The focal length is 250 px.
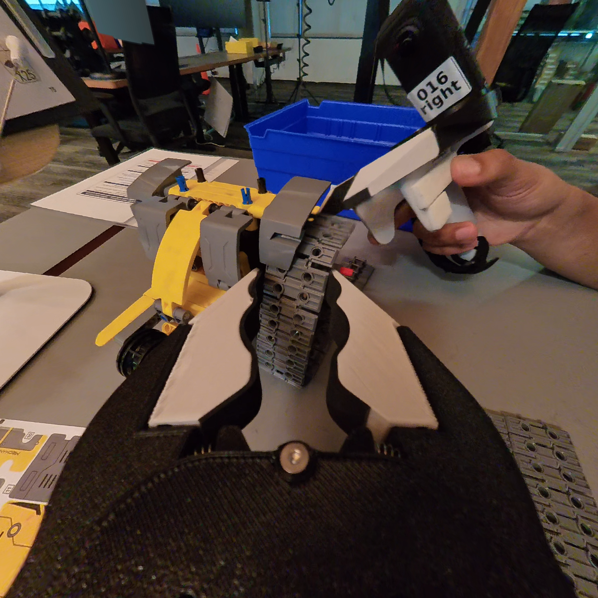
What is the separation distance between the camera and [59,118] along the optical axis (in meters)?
0.19

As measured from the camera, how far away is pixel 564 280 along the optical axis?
28.0 centimetres

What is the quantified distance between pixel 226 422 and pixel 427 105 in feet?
0.91

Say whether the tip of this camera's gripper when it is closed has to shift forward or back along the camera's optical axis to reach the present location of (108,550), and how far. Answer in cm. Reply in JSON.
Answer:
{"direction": "back", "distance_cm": 11.2}

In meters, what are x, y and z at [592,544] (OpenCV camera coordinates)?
(0.154, 0.129, 0.132)

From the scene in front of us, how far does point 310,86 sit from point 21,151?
6.23m

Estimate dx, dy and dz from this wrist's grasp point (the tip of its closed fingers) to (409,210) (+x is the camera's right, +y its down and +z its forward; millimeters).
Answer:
(97, -63, 67)

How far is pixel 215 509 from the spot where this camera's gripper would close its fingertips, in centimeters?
12.1

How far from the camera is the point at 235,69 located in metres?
3.21

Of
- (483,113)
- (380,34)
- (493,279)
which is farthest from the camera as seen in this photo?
(493,279)

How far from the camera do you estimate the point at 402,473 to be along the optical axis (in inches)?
1.96

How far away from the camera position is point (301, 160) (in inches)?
12.96

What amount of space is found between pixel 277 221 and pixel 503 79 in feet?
12.49

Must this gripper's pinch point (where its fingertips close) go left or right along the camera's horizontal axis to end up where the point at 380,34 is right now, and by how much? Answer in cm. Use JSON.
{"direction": "right", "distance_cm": 6.2}

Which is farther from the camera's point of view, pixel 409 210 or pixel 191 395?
pixel 409 210

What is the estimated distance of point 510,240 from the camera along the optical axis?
24.0 cm

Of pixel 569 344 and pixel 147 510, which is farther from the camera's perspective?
pixel 569 344

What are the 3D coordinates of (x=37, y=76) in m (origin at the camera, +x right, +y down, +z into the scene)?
(-0.187, -0.159, 0.179)

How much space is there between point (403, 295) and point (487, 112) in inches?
6.20

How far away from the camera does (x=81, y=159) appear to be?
99.30 inches

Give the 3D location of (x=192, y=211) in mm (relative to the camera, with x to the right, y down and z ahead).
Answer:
(-60, -50, 142)

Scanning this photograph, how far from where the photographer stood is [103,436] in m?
0.06

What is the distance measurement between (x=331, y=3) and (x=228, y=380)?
6519 mm

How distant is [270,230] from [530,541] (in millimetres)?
128

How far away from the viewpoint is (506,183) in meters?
0.19

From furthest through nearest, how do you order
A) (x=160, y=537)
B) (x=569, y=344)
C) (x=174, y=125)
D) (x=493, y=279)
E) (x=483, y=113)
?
(x=174, y=125)
(x=493, y=279)
(x=569, y=344)
(x=483, y=113)
(x=160, y=537)

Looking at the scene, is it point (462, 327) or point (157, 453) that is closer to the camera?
point (157, 453)
